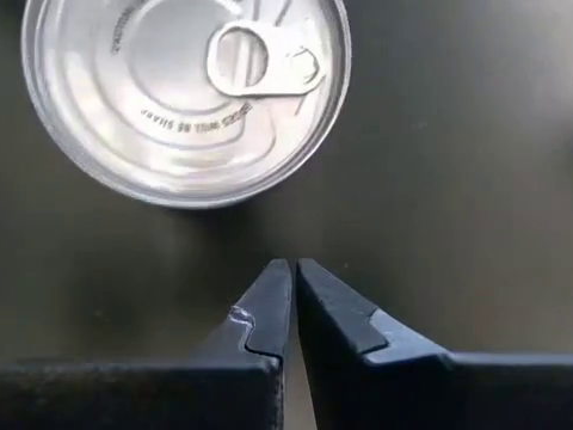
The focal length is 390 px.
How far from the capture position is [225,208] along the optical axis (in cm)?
13.4

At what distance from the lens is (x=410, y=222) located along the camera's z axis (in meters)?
0.145

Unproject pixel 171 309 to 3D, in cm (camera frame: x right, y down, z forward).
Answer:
(-4.0, 3.3, 13.1)

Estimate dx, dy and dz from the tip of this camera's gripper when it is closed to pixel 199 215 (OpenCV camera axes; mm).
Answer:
(-34, -19, 24)

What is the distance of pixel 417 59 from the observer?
0.487ft

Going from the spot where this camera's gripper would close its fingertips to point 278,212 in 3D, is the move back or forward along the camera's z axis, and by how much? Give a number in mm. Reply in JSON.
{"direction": "forward", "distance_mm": 28}

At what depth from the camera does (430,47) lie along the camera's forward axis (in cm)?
14.9

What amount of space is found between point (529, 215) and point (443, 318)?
0.172 feet

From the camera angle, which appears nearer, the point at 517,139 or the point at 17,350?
the point at 17,350

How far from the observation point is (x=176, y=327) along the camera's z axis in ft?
0.428

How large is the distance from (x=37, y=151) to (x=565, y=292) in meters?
0.201

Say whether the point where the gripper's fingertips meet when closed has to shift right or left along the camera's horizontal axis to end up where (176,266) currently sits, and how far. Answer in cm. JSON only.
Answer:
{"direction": "left", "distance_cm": 4.2}

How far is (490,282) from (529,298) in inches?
0.68

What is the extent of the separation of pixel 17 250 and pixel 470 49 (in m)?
0.180

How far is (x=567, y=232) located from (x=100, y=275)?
0.574 ft

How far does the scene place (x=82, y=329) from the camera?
0.412ft

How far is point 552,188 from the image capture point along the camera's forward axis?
155 millimetres

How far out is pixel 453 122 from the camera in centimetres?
15.0

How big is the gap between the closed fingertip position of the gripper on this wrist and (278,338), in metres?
0.046

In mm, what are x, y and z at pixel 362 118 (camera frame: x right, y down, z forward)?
(28, -35, 144)

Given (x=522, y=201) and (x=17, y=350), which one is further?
(x=522, y=201)

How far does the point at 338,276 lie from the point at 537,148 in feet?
0.306

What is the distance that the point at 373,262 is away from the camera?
0.142 m

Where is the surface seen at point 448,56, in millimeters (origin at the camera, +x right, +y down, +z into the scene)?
(61, -60, 150)
